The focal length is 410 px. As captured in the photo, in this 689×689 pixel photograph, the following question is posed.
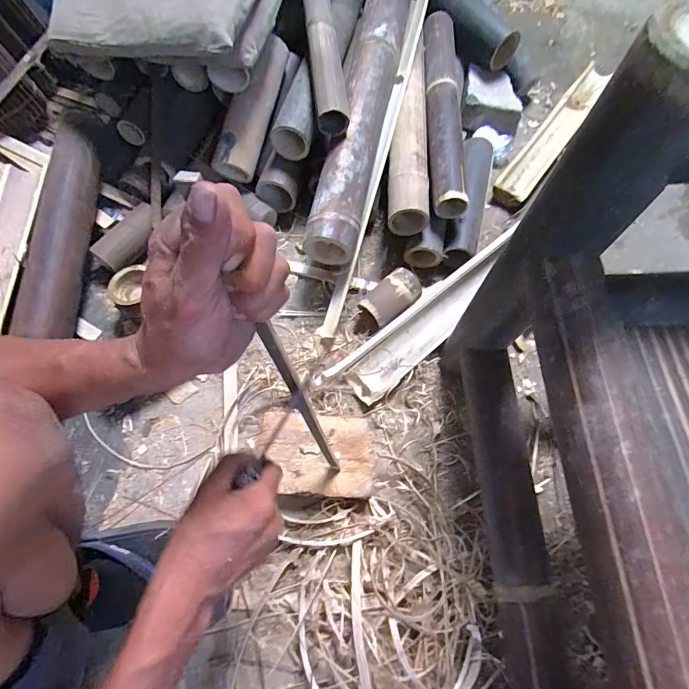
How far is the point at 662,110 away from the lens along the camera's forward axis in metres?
0.235

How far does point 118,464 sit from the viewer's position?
23.45 inches

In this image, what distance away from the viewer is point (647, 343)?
0.339m

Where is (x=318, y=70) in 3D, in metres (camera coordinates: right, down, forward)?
(-0.043, -0.455, 0.676)

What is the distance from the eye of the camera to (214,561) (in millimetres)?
311

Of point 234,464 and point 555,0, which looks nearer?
point 234,464

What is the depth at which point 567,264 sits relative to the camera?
0.339 m

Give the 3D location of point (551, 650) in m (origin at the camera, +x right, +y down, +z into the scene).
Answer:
(0.263, 0.387, 0.516)

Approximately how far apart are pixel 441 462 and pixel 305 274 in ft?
1.283

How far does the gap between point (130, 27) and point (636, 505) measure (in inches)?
31.27

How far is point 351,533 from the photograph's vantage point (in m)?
0.582

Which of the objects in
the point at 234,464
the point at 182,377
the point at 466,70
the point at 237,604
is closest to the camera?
the point at 182,377

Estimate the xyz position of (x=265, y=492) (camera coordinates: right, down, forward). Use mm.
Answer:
(-67, 124, 343)

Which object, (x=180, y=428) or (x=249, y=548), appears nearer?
(x=249, y=548)

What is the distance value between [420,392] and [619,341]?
34.8 centimetres

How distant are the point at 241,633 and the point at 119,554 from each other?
0.618ft

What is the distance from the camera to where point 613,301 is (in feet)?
1.123

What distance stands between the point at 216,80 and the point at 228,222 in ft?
2.031

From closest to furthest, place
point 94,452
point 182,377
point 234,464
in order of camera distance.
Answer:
point 182,377 < point 234,464 < point 94,452

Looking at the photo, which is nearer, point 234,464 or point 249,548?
point 249,548

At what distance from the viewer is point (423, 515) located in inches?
23.36

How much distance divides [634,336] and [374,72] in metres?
0.610

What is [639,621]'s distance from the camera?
26.2 cm
